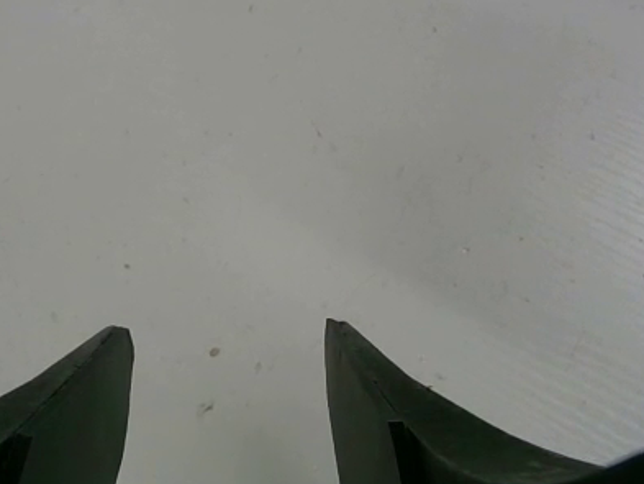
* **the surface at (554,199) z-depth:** 0.263 m
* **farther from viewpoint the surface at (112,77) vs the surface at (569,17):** The surface at (112,77)
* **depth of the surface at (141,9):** 0.357 m
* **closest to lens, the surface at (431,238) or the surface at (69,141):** The surface at (431,238)
